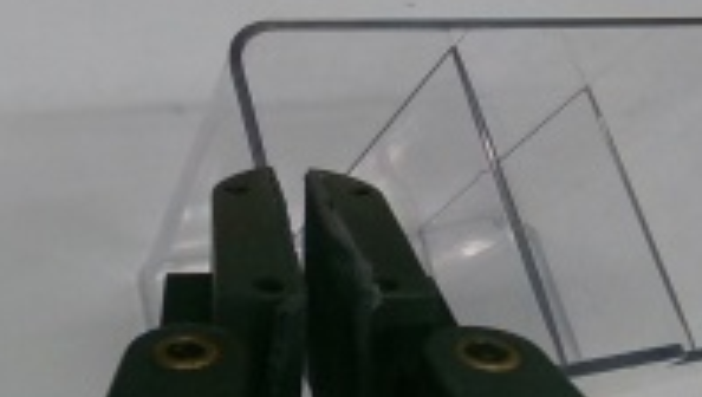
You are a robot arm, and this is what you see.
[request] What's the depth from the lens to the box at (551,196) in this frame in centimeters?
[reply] 25.7 centimeters.
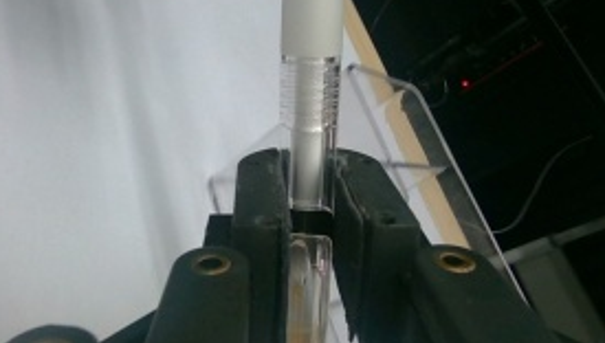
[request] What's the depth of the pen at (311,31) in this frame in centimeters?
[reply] 9.4 centimeters.
